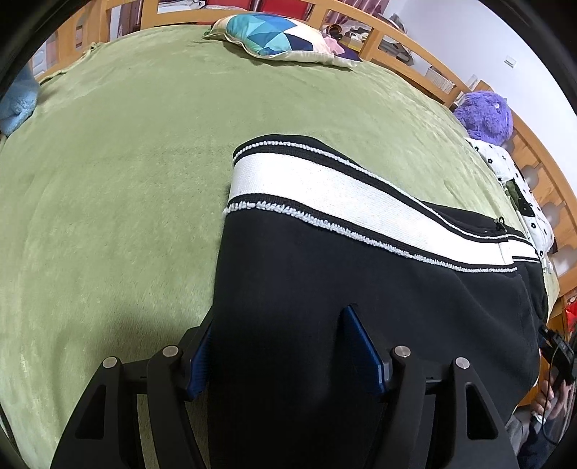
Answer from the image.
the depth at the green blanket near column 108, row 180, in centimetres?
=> 12.5
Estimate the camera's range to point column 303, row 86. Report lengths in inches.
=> 11.5
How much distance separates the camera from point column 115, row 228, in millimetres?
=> 112
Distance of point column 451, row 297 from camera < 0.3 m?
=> yes
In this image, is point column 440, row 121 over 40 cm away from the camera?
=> yes
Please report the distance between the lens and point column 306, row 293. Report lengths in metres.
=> 0.111
